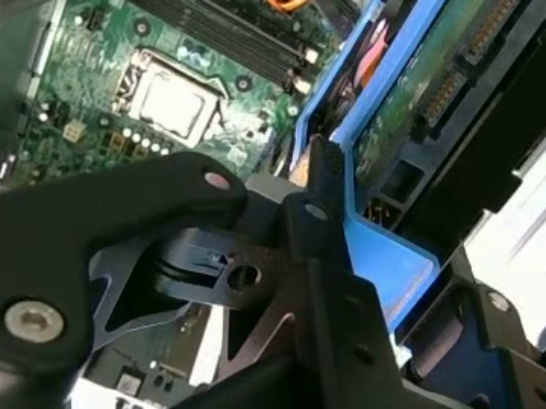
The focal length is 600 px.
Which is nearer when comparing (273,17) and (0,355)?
(0,355)

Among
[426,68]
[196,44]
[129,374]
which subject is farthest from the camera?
[196,44]

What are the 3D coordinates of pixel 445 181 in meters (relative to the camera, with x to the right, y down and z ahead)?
(0.039, -0.005, 0.134)

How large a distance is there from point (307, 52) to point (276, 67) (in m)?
0.027

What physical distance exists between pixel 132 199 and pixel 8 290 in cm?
2.9

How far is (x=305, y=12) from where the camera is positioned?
0.395 metres

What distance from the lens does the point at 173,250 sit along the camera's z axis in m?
0.106

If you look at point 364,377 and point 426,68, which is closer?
point 364,377

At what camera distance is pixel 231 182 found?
0.377 ft

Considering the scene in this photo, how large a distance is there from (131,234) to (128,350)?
0.316 m

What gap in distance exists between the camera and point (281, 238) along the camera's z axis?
11.1 cm

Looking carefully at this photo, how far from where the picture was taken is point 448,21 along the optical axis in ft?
0.432

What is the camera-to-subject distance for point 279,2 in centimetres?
36.7

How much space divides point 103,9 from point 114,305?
35.1 centimetres

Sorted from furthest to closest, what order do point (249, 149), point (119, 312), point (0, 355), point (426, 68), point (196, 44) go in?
point (249, 149) > point (196, 44) > point (426, 68) > point (119, 312) > point (0, 355)

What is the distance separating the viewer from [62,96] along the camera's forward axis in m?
0.443

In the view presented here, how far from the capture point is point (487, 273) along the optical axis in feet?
1.605

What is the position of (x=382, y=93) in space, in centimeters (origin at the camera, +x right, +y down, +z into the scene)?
(2.8, -2.8, 15.3)

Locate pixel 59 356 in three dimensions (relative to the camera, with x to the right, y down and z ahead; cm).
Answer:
(-2.4, 1.7, 6.9)

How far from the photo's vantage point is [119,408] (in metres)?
0.358

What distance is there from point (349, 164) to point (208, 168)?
0.165 ft

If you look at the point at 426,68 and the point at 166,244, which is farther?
the point at 426,68
